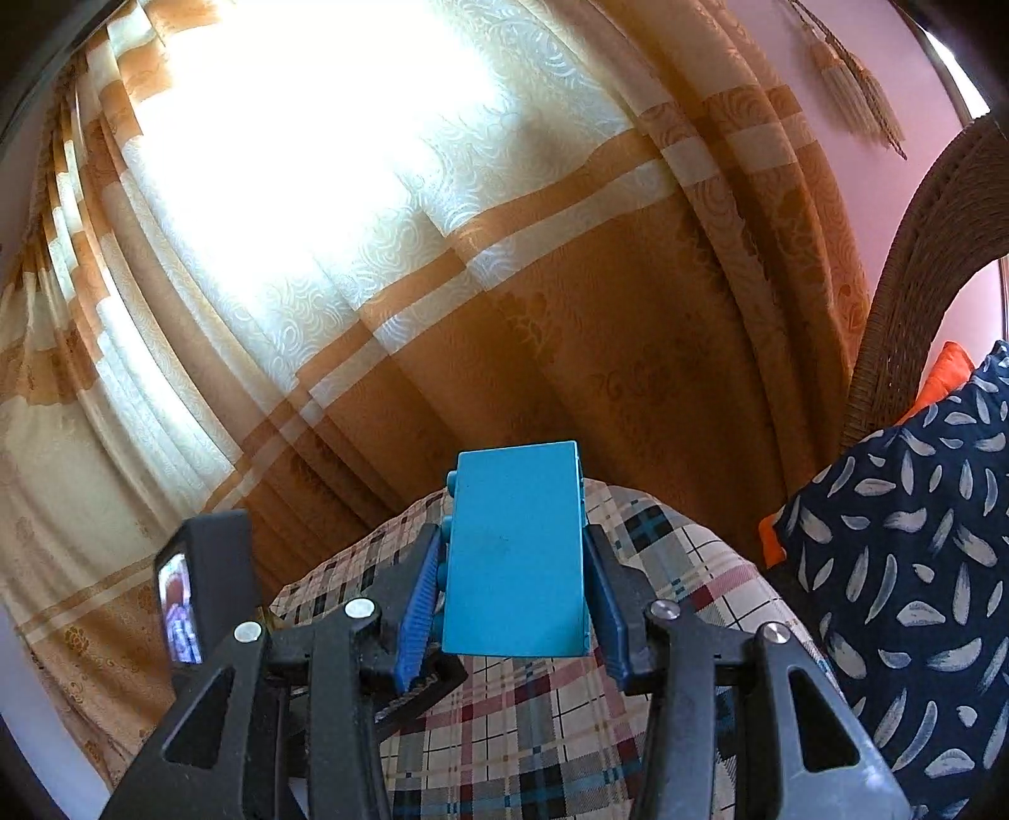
1. How wide do my fingers need to spread to hold the teal block at <516, 582>? No need to be exact. Say it as you would aloud.
thirty-seven millimetres
2. From where this photo was taken, how far away is the teal block at <516, 582>? No need to be exact. Say it as you would aloud.
ninety-seven millimetres
